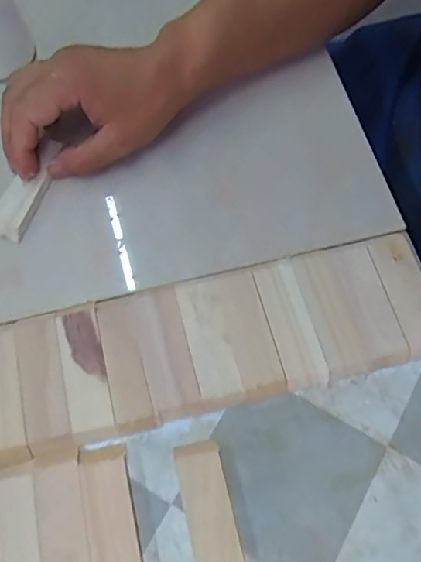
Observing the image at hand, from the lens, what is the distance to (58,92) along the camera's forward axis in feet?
1.037

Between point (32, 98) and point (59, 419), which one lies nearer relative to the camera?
point (59, 419)

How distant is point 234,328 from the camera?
1.011 ft

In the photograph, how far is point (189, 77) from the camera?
35.2cm

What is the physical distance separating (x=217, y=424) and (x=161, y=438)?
39 millimetres

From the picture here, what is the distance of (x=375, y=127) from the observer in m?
0.456

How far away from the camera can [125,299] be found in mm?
321

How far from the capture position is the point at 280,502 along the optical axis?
0.270 meters

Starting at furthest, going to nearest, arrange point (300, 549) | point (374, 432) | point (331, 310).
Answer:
point (331, 310) > point (374, 432) > point (300, 549)

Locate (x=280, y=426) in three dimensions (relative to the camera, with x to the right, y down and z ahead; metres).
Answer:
(0.048, 0.100, 0.292)

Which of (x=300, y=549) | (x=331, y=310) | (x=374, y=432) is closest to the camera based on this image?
(x=300, y=549)

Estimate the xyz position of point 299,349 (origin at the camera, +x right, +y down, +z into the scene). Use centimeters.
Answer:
(6.2, 4.9, 30.7)

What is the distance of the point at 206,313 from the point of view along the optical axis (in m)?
0.312

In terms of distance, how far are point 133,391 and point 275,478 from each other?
0.111 metres

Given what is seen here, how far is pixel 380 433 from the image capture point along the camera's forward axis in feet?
0.953

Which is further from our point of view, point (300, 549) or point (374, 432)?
point (374, 432)

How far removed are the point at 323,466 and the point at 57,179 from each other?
0.966 feet

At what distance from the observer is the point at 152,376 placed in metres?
0.295

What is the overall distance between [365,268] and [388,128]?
0.186 meters

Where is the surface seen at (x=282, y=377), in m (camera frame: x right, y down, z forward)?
(0.049, 0.067, 0.297)

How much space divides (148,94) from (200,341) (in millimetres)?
186

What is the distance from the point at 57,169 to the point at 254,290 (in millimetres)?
184

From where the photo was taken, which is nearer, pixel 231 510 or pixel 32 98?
pixel 231 510
